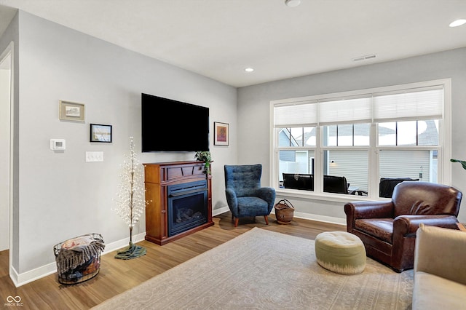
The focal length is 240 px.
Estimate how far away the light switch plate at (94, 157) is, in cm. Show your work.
Endpoints: (85, 156), (103, 156)
Actual size ≈ 22.9 cm
Size in the image = 103 − 85 = 18 px
Depth = focal length × actual size ÷ size in the image = 240 × 22.9 ÷ 18 = 305.3 cm
